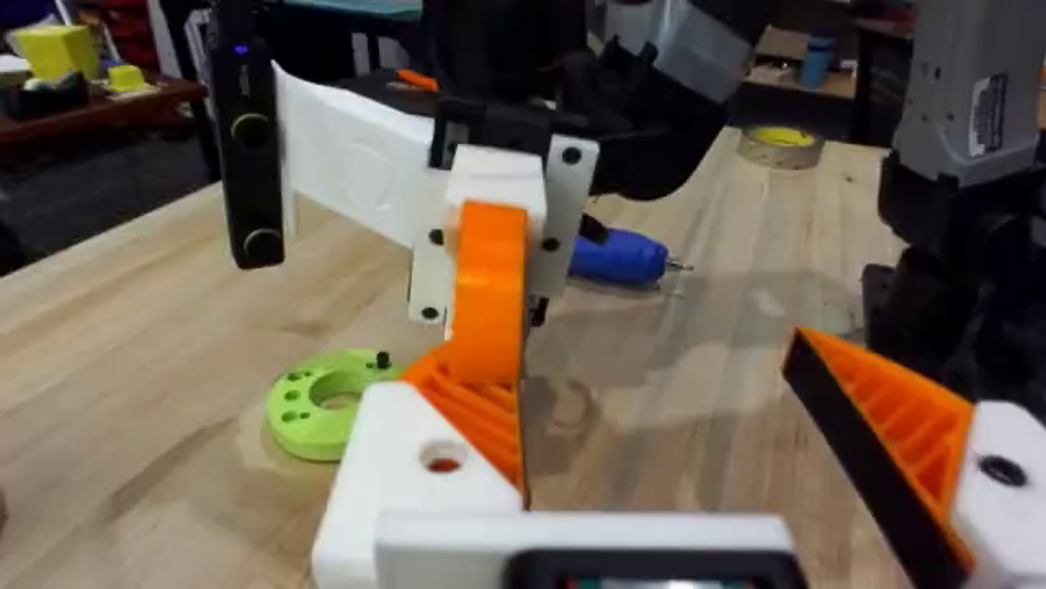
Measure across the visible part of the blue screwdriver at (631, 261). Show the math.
Real size ≈ 4.5 cm
Endpoints: (627, 284), (637, 233)
Size in pixels = sqrt((637 - 627)^2 + (284 - 233)^2) = 52 px
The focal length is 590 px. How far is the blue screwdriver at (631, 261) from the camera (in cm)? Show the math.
Distance = focal length * real size / size in pixels = 590 * 4.5 / 52 = 51.1 cm
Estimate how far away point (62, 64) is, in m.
1.339
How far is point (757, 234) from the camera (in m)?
0.615
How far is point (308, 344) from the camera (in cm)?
45.3
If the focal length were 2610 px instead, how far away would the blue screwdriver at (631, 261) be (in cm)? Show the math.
Distance = focal length * real size / size in pixels = 2610 * 4.5 / 52 = 225.9 cm
